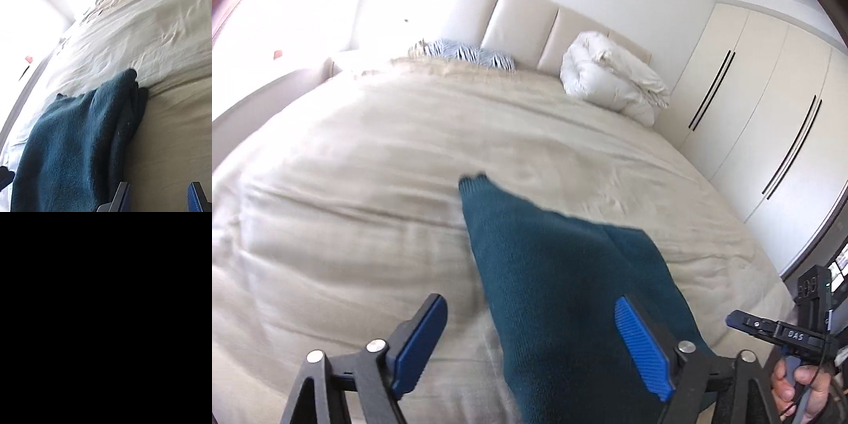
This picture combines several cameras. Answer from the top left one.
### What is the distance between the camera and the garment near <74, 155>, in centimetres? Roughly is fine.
23 centimetres

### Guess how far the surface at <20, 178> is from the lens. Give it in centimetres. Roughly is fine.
28 centimetres

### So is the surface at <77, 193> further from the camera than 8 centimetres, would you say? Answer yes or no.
yes

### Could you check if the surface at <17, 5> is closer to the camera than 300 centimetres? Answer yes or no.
yes

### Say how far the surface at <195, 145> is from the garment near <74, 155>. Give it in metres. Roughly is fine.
0.13 metres

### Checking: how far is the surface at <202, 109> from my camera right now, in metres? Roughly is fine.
0.20 metres

